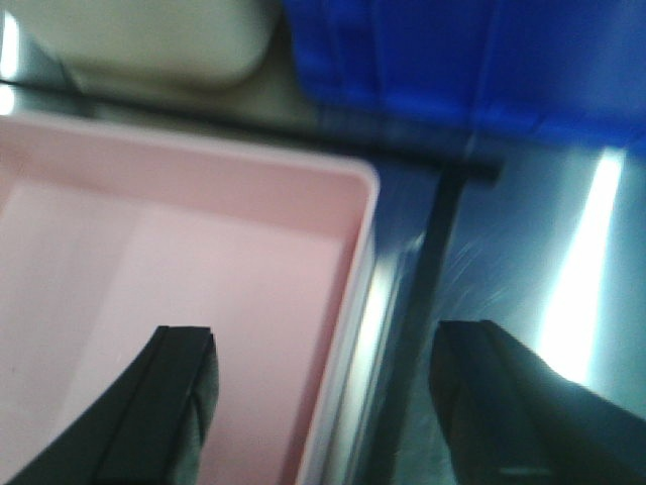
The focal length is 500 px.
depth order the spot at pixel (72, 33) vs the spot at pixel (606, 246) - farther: the spot at pixel (72, 33)
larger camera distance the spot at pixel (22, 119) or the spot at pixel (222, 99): the spot at pixel (222, 99)
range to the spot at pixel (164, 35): 36.1 centimeters
